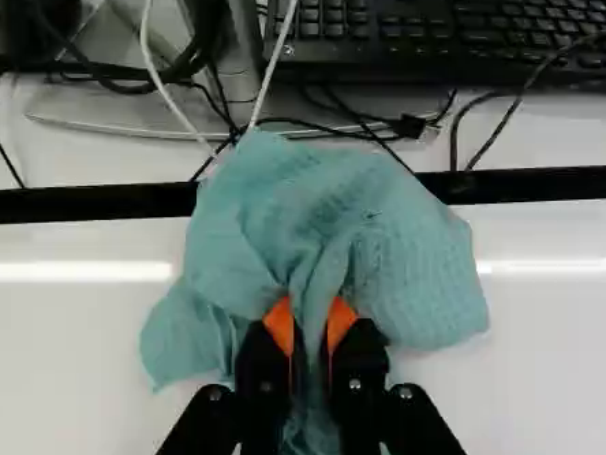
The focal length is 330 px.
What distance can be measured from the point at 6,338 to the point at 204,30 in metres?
0.234

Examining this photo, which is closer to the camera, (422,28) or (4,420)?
(4,420)

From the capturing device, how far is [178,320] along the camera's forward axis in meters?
0.191

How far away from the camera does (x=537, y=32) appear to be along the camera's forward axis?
267 mm

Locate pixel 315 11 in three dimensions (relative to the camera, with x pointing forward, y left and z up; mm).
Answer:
(268, -10, 168)

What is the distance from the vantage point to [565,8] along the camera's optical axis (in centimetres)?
28.3

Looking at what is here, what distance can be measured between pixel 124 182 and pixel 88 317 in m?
0.100

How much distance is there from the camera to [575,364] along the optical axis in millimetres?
194

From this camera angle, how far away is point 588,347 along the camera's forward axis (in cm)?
19.8

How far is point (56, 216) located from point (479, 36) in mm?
349

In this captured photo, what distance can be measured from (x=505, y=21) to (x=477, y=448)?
1.029 ft

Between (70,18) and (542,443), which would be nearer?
(542,443)

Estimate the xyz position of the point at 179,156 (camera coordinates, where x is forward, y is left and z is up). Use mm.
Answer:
(256, 95, 53)

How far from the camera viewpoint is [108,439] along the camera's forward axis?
0.181 meters

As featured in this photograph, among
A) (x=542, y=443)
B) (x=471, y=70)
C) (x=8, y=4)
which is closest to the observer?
(x=542, y=443)

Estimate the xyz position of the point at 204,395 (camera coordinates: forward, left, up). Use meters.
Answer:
(0.117, 0.037, -0.063)

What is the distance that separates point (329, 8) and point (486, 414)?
0.313 meters

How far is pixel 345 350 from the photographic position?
124 mm

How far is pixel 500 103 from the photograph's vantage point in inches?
10.73

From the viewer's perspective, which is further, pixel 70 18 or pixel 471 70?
pixel 70 18

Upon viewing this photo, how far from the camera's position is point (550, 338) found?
20.1 cm

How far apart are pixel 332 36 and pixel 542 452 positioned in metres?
0.309

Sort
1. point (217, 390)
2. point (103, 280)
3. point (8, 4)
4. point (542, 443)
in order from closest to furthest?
1. point (217, 390)
2. point (542, 443)
3. point (103, 280)
4. point (8, 4)
